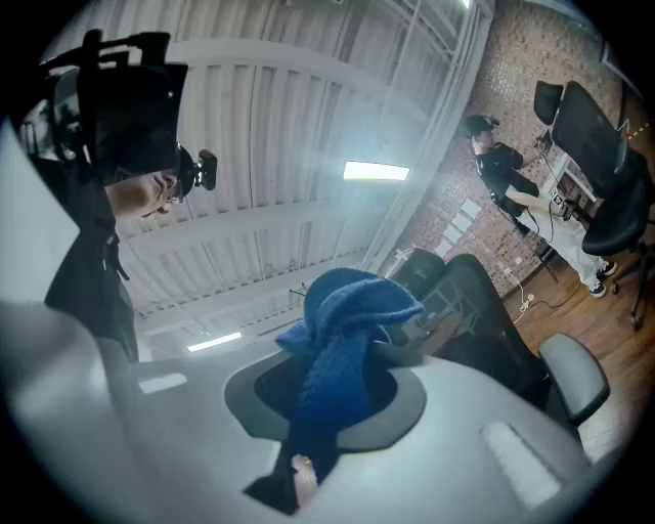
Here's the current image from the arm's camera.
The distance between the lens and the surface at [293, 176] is 1.78 m.
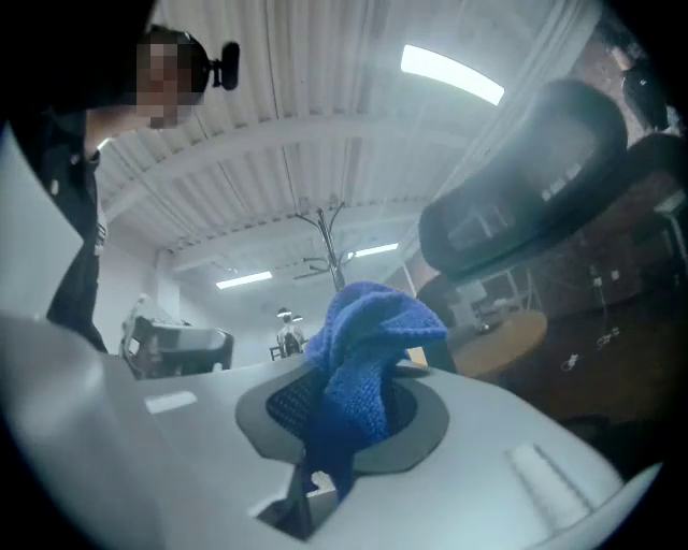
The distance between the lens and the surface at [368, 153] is 1.83 m.
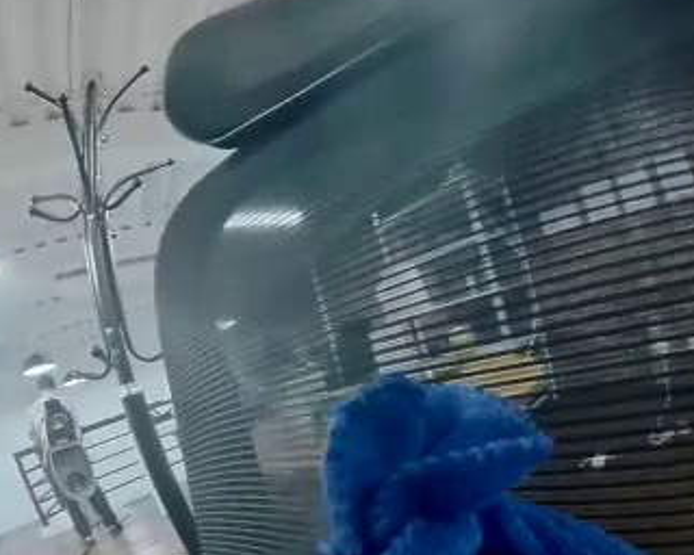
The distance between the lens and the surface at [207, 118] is 0.22 m.
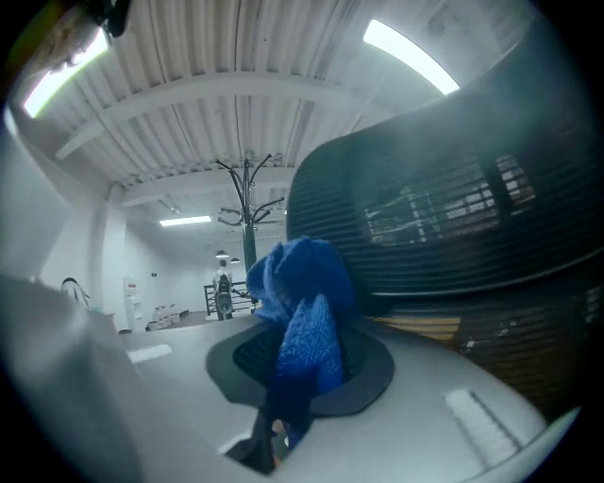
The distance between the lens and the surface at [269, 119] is 1.48 m.
